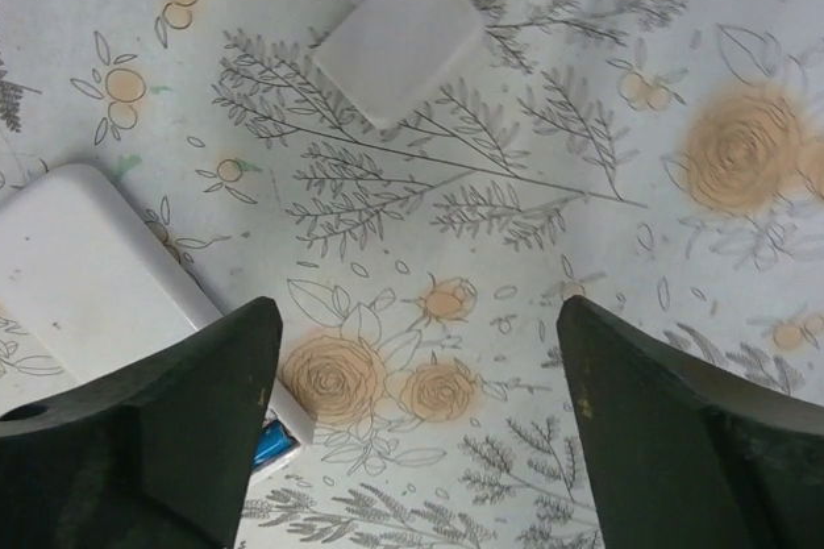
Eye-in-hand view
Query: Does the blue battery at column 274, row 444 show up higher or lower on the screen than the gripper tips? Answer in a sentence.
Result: In the image, the blue battery at column 274, row 444 appears lower than the gripper tips.
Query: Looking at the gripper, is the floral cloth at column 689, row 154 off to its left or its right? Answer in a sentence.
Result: In this image, the floral cloth at column 689, row 154 sits on the gripper's right.
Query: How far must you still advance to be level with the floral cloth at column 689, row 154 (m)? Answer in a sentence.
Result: The axial distance from the jaws to the floral cloth at column 689, row 154 is 0.070 metres.
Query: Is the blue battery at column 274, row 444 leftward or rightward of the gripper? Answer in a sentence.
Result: The side of the gripper that the blue battery at column 274, row 444 is on is the left.
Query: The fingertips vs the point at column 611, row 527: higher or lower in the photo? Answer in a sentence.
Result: The fingertips are higher in the photo.
